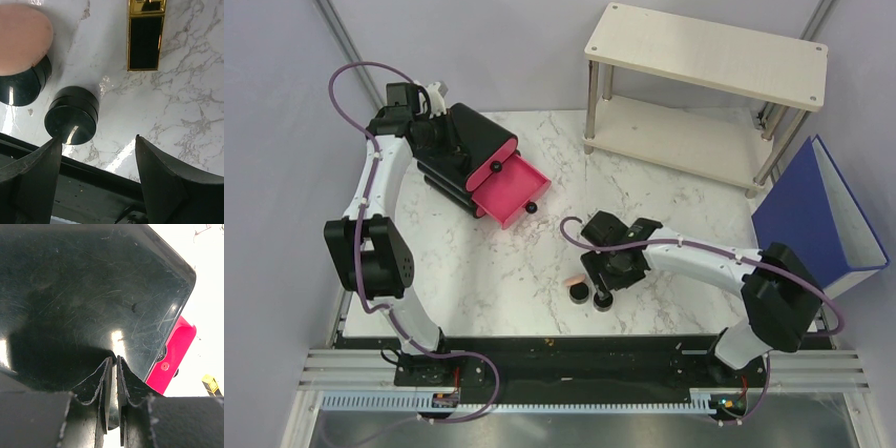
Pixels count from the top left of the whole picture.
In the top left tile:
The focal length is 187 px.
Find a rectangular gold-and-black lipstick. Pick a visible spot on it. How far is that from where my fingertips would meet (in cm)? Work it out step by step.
Where the fingertips would meet: at (98, 140), depth: about 14.9 cm
Rectangular gold-and-black lipstick: at (145, 41), depth: about 12.3 cm
Forward = object depth - fingertip depth = 12.3 - 14.9 = -2.6 cm
Right of the fingertips: about 3.2 cm
Down from the fingertips: about -7.0 cm
Straight-line distance = sqrt(forward^2 + right^2 + down^2) = sqrt((-2.6)^2 + 3.2^2 + (-7.0)^2) = 8.1 cm
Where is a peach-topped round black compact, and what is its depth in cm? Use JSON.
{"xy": [6, 47], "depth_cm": 11.5}
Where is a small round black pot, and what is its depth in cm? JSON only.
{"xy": [72, 116], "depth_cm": 15.3}
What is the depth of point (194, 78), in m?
0.159
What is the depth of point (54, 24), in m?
0.141
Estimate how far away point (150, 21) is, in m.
0.116
